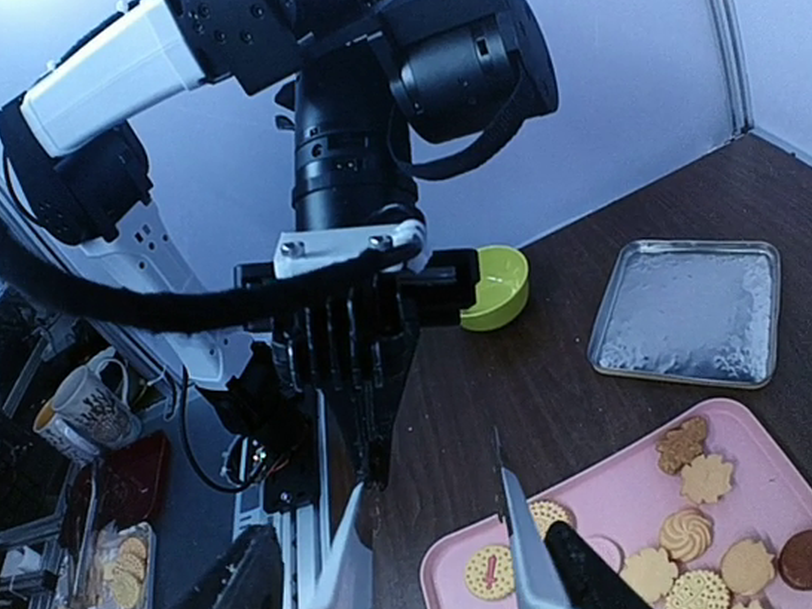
side offset from the fingertips to the pink tray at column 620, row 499: 0.176 m right
jaw tips to the pink tray forward along the gripper's pointing direction: 0.190 m
